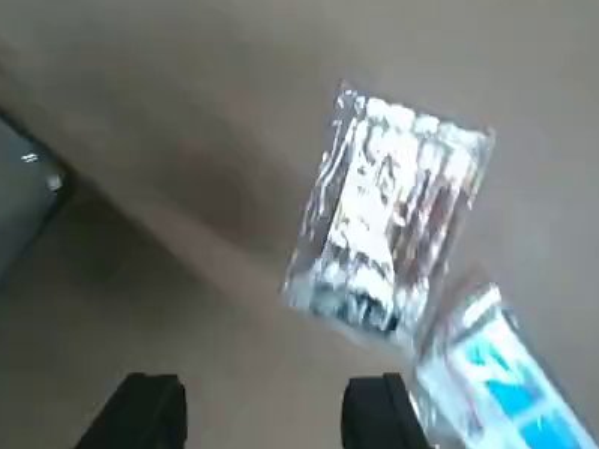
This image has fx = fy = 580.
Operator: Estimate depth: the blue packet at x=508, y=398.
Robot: Estimated at 28.8 centimetres.
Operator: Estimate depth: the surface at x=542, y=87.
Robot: Estimated at 25.8 centimetres.
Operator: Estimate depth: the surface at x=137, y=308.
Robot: Estimated at 28.1 centimetres.
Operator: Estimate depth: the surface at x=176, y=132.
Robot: Estimated at 26.4 centimetres.
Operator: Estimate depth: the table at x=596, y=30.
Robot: Estimated at 25.3 centimetres.
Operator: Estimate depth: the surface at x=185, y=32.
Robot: Estimated at 25.4 centimetres.
